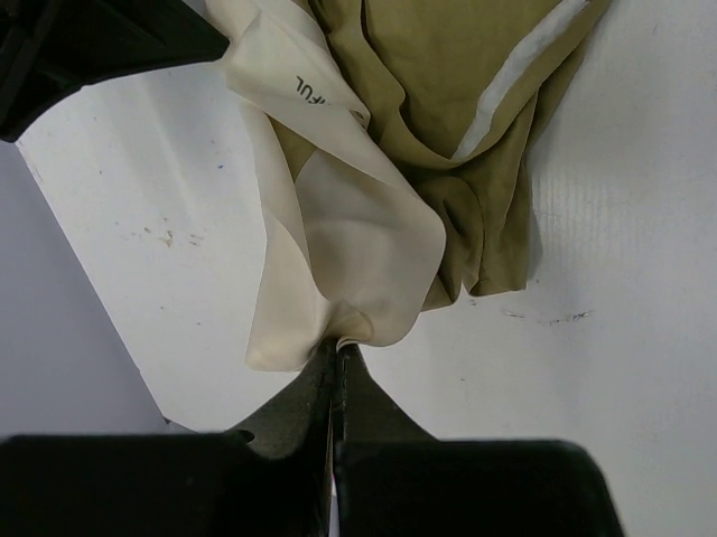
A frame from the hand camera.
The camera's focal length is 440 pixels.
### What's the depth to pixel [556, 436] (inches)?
It's about 10.3 in away.

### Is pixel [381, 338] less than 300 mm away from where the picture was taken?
Yep

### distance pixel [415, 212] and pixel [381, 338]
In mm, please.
roughly 52 mm

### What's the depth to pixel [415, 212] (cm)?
About 16.7 cm.

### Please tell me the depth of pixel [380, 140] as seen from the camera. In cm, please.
21.9 cm.

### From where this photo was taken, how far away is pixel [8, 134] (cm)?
I'd say 19.6 cm.

